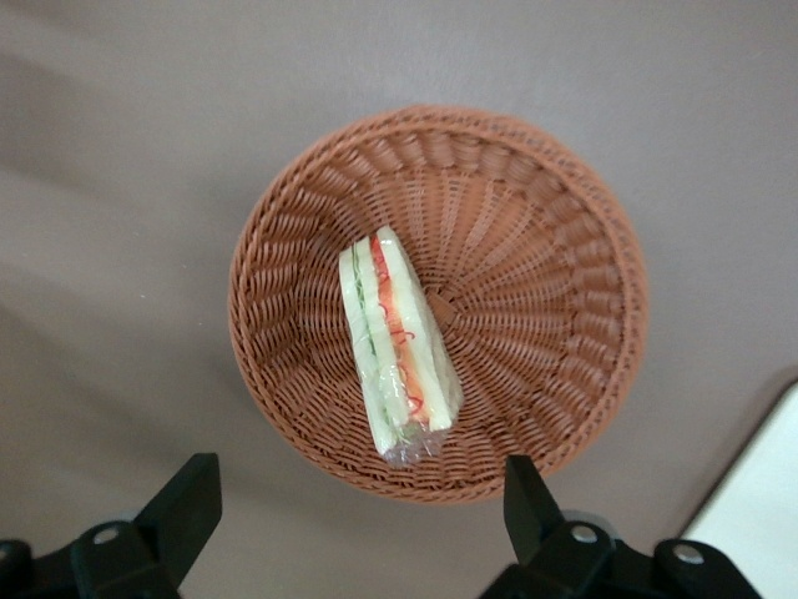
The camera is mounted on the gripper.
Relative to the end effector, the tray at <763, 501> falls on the right.
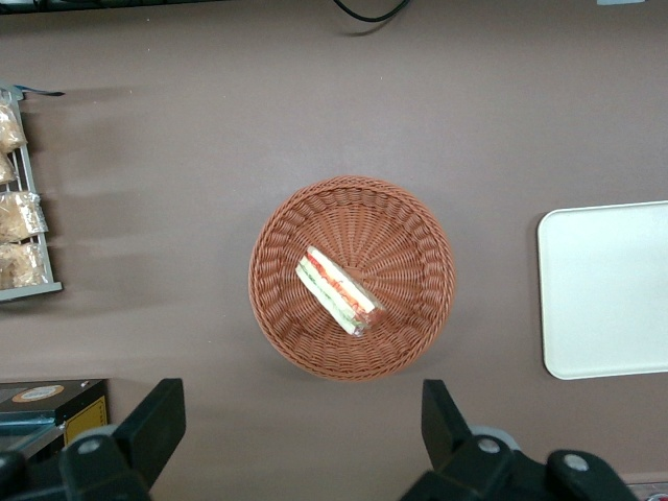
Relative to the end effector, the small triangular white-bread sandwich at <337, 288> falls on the right.
